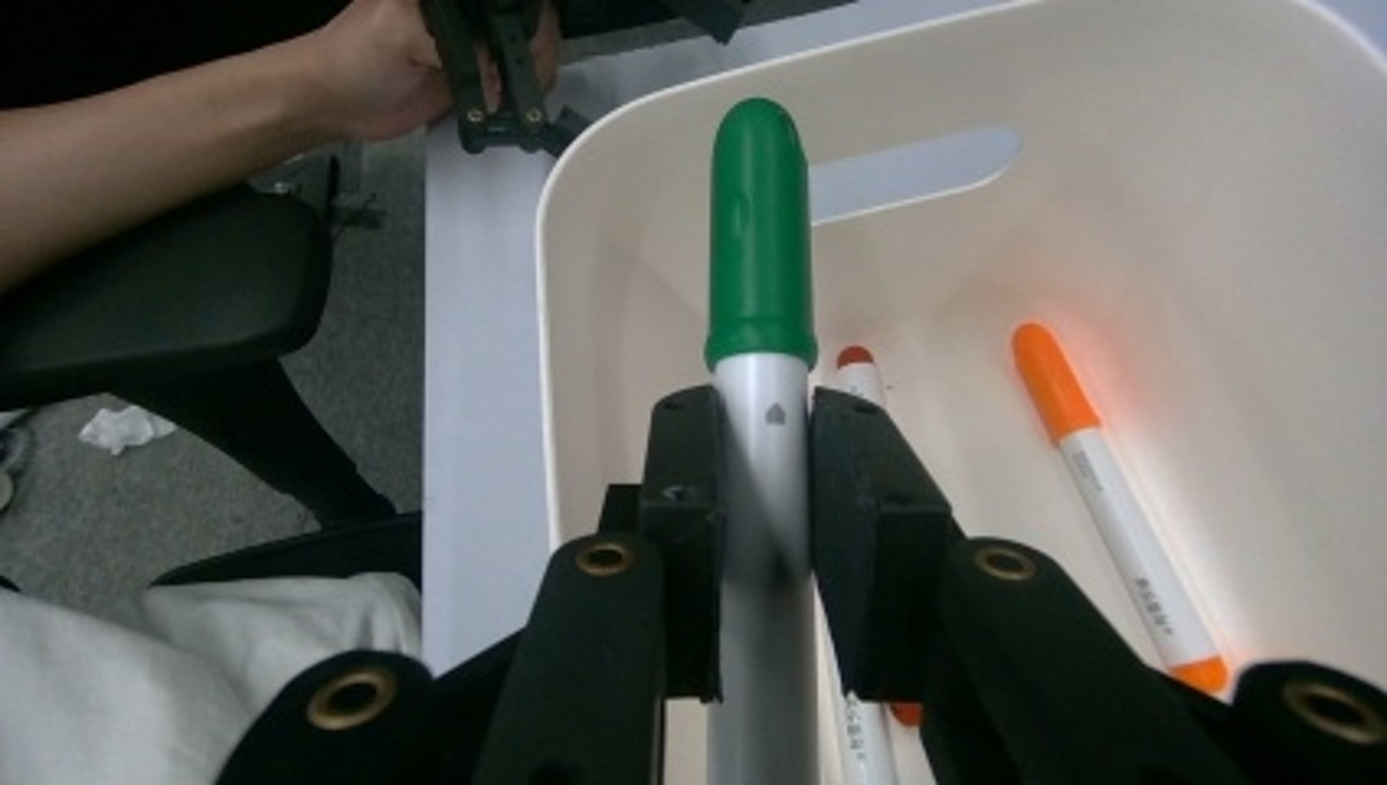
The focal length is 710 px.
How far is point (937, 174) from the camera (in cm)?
33.2
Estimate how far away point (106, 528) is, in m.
1.08
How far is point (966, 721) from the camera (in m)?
0.06
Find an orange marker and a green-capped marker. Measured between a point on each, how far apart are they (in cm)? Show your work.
Orange marker: at (1185, 649), depth ≈ 21.8 cm
Green-capped marker: at (763, 292), depth ≈ 11.0 cm
Offset in the image plane ≈ 17.0 cm
Depth offset = 21.8 - 11.0 = 10.8 cm
Straight-line distance = √(offset in the image plane² + depth offset²) = √(17.0² + 10.8²) = 20.1 cm
